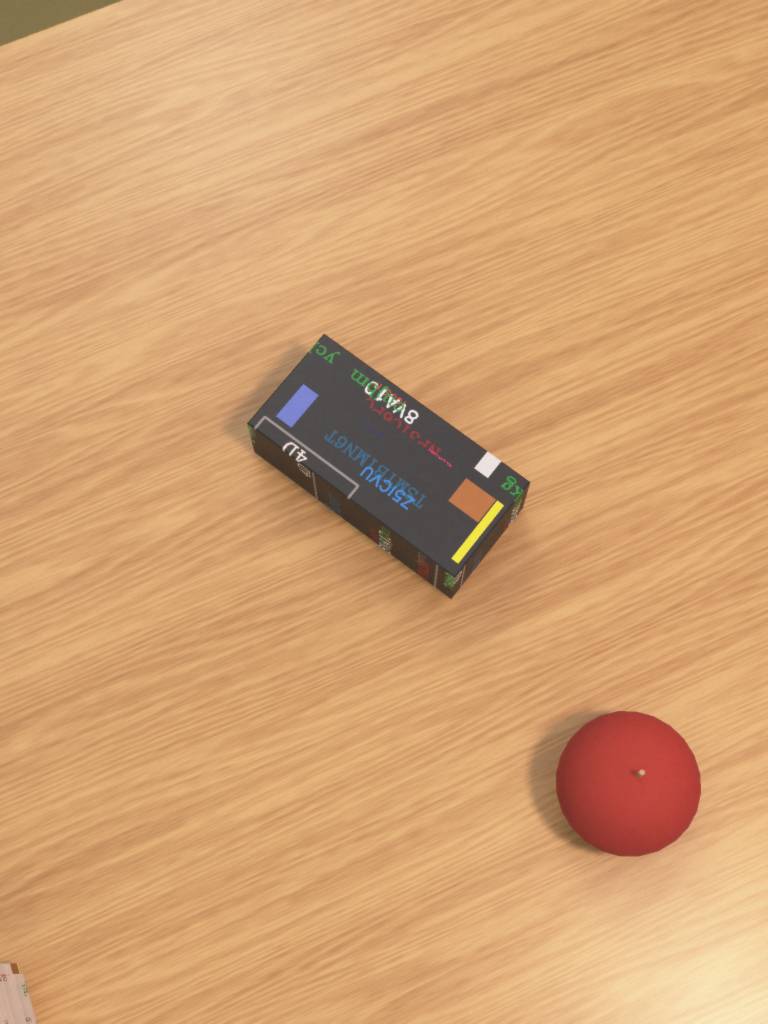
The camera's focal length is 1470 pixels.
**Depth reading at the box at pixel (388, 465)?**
763mm

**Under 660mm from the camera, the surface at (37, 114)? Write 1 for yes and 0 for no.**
0

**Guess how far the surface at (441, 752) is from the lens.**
766mm

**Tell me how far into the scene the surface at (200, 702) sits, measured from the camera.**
774mm

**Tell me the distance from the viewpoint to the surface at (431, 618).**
787mm

